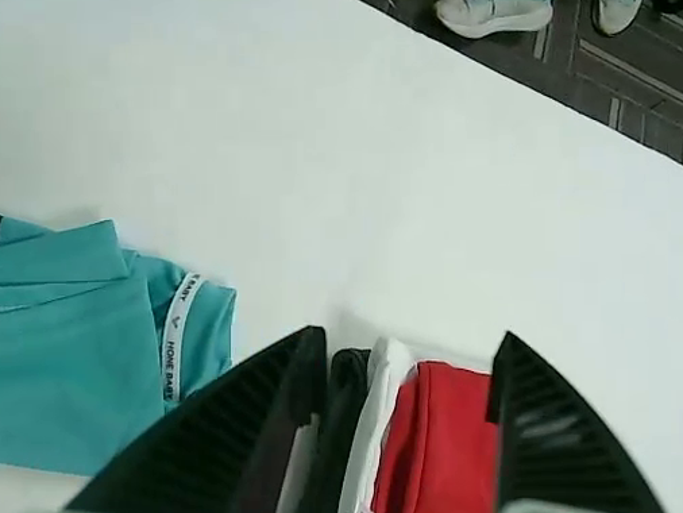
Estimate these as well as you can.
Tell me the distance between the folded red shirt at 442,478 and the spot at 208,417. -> About 21.0 cm
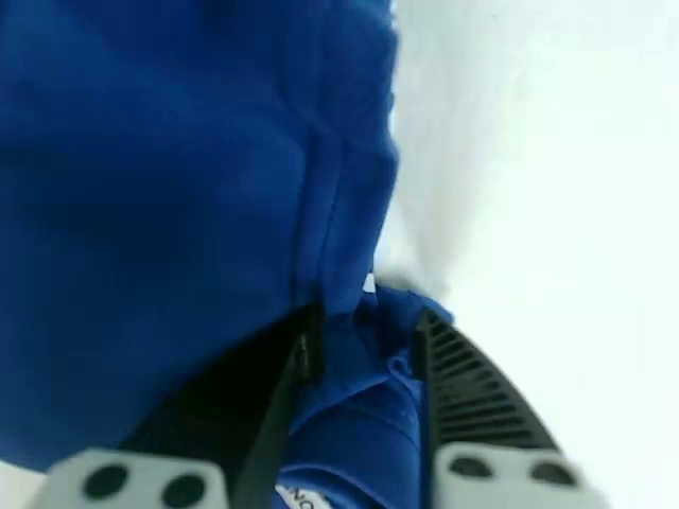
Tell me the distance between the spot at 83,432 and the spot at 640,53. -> About 19.2 cm
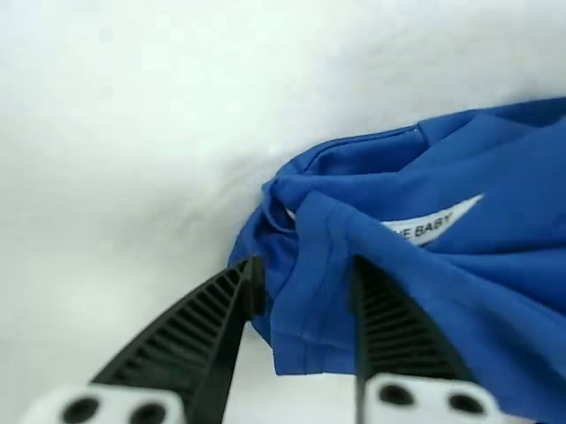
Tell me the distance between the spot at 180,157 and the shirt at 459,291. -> About 10.4 cm
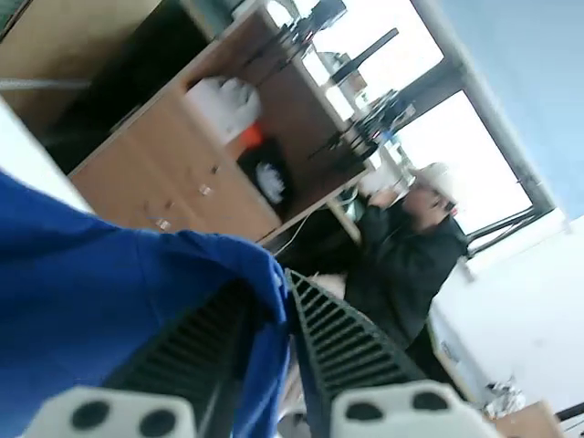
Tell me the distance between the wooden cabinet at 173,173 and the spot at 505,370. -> About 223.9 cm
